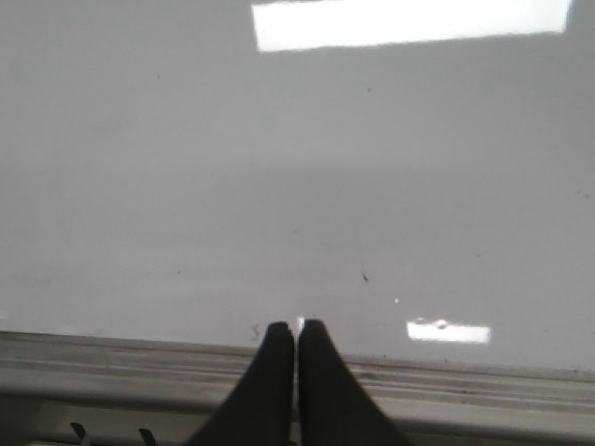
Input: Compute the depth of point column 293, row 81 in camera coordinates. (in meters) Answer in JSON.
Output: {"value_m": 0.182}
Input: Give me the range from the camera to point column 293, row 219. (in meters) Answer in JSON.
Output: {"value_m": 0.178}
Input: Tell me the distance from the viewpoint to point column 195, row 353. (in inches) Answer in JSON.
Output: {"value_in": 6.8}
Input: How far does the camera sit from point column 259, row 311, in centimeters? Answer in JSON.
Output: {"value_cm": 17.6}
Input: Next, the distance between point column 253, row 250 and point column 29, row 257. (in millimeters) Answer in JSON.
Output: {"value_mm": 83}
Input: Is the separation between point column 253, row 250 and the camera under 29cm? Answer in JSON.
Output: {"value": true}
